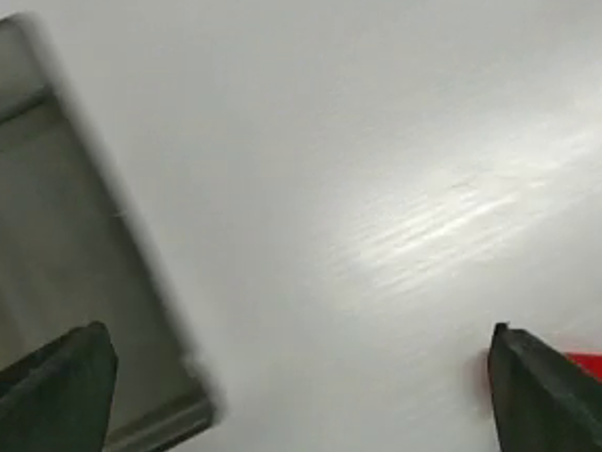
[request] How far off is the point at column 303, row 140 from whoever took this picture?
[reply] approximately 35.6 cm
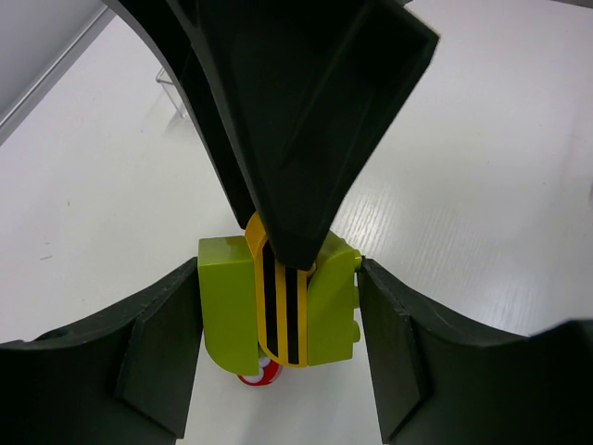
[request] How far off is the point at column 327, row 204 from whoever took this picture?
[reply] approximately 11.2 cm
